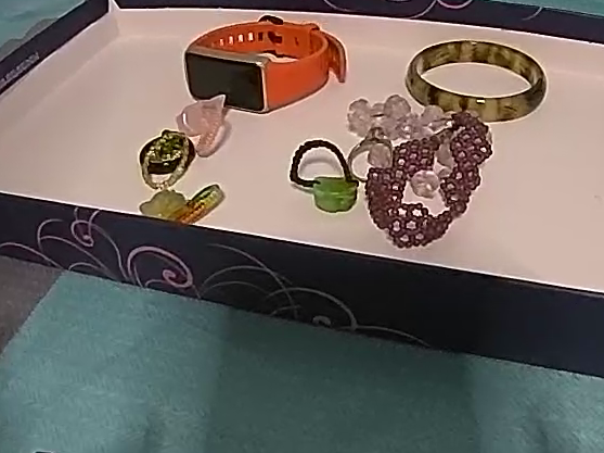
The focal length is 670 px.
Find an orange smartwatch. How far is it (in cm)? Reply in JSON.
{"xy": [261, 65], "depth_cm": 26.0}
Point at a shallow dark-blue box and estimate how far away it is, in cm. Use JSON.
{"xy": [294, 299], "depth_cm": 18.6}
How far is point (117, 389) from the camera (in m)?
0.178
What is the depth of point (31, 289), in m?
0.210
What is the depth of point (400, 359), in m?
0.182
